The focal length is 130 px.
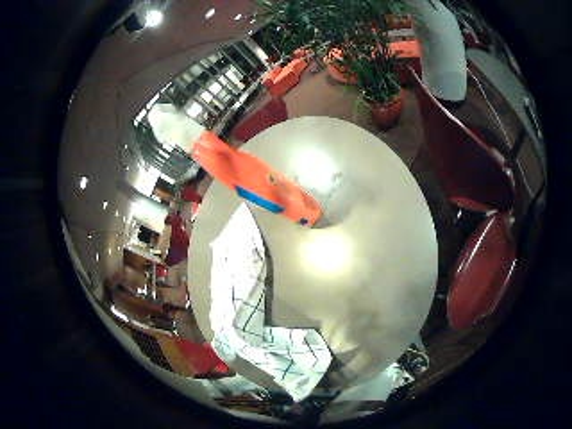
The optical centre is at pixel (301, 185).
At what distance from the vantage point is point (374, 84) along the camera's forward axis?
850mm

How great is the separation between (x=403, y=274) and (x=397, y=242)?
0.049 meters

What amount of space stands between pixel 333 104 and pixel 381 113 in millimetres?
1180

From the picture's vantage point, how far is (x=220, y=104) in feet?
14.745

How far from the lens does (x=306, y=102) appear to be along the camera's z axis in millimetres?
2571

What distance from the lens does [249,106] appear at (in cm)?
496.4

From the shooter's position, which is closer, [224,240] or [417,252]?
[417,252]

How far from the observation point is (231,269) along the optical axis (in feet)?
0.869

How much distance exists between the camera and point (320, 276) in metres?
0.194

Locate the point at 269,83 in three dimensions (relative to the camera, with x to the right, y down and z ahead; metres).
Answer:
(-1.095, -2.954, 3.433)

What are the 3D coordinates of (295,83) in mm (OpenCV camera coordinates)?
(-283, -2999, 3564)

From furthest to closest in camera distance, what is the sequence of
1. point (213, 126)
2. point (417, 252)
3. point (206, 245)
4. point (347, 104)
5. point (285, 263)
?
point (213, 126) > point (347, 104) > point (206, 245) > point (285, 263) > point (417, 252)

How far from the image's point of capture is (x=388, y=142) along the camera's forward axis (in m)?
1.207

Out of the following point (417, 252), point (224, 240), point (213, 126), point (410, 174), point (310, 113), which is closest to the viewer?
point (417, 252)

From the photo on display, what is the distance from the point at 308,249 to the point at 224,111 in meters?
6.321

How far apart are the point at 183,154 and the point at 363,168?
5781mm

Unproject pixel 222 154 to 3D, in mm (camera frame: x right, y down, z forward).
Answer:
(-85, -26, 122)

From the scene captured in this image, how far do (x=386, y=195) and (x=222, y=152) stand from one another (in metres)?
0.244

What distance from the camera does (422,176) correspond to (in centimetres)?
67.8

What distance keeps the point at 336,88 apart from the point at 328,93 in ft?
0.688

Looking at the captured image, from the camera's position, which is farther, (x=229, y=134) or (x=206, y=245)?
(x=229, y=134)

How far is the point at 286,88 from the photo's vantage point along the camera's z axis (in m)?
3.575

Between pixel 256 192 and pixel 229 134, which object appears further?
pixel 229 134
